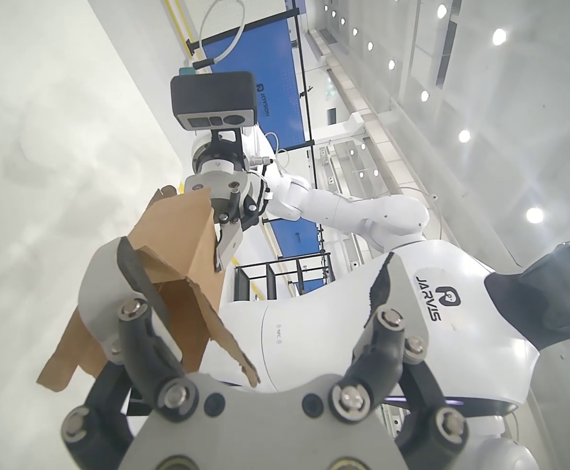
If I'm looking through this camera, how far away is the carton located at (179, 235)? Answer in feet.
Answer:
0.5
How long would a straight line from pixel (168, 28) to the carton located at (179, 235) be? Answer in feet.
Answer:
9.3
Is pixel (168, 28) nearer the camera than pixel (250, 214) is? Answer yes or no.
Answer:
no
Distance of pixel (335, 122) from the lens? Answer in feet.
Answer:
21.1
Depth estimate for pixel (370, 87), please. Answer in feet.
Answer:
19.8
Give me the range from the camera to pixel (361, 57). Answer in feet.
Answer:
19.8
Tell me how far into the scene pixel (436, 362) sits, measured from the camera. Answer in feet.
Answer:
1.0
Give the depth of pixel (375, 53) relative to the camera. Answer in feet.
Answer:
18.1
